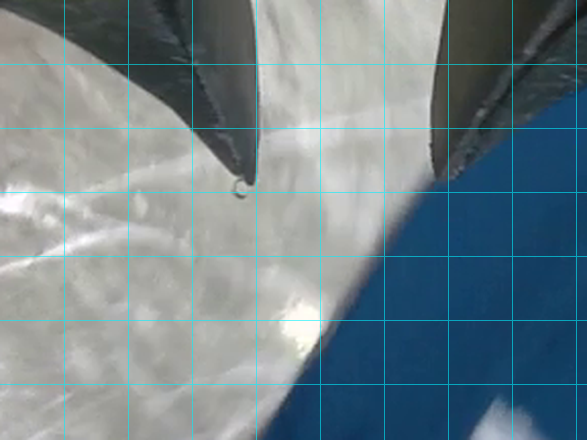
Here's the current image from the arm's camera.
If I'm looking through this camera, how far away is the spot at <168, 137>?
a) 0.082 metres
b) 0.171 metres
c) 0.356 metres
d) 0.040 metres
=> c)
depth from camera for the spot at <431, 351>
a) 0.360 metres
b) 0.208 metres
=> a)
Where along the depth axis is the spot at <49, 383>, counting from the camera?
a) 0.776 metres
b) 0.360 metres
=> b)
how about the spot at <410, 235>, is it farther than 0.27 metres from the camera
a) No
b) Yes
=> b)
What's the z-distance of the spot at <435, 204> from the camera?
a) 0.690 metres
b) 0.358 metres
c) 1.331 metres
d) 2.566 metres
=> b)
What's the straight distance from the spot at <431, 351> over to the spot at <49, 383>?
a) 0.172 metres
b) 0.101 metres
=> a)
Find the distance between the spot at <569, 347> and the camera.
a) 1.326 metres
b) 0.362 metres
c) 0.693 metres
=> b)
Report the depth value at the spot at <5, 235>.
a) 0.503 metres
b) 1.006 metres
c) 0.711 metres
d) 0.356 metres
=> d)
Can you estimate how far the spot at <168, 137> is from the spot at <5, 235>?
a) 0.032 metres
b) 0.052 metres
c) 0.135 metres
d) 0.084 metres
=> d)
